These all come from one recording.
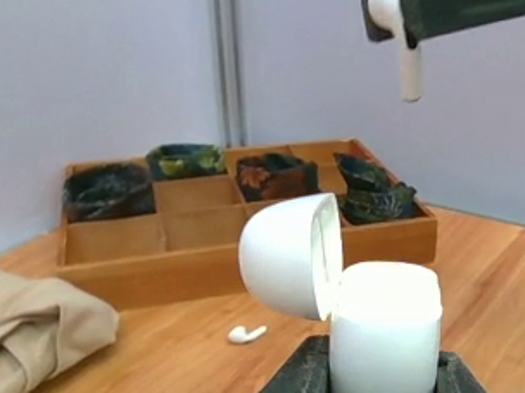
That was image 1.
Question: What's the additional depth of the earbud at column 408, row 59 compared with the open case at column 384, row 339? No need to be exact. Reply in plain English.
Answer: Something like 55 mm.

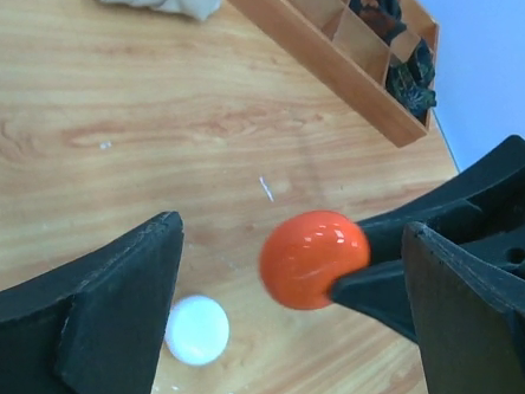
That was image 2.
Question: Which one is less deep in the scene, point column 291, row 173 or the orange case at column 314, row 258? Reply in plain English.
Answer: That's the orange case at column 314, row 258.

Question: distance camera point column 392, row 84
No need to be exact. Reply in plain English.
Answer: That's 577 mm.

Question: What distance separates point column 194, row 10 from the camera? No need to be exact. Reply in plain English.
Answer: I'd say 440 mm.

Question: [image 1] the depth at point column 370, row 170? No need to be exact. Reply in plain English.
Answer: I'd say 676 mm.

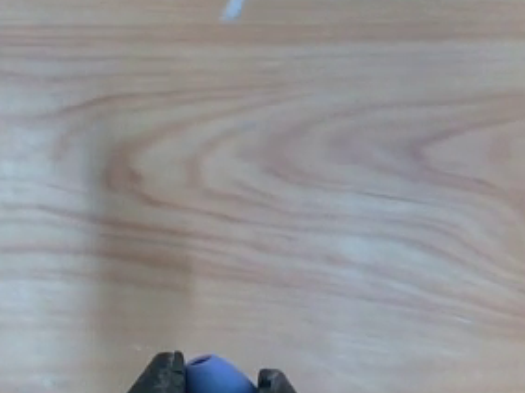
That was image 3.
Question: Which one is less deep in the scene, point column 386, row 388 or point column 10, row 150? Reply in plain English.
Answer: Point column 10, row 150, it seems.

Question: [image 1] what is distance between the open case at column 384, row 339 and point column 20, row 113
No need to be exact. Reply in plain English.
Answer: Roughly 713 mm.

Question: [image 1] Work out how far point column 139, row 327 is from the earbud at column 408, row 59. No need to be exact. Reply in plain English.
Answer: Somewhere around 469 mm.

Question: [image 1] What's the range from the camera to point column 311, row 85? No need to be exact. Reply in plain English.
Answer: It's about 947 mm away.

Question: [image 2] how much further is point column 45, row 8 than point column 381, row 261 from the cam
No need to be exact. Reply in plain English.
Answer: Roughly 155 mm farther from the camera.

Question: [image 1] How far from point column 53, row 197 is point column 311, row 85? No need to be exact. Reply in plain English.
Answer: I'd say 363 mm.

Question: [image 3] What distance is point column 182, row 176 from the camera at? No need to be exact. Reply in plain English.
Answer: Estimated at 177 mm.

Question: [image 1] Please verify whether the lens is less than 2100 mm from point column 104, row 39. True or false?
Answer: True

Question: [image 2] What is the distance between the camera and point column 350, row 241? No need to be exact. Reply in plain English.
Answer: 193 mm or so.

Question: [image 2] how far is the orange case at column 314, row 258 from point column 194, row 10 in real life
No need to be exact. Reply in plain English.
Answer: 333 mm

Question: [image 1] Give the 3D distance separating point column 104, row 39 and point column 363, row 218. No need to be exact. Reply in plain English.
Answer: Roughly 380 mm in a straight line.

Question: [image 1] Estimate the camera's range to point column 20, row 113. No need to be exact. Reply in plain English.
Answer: That's 763 mm.

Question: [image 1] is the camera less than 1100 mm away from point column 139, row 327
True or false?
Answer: True

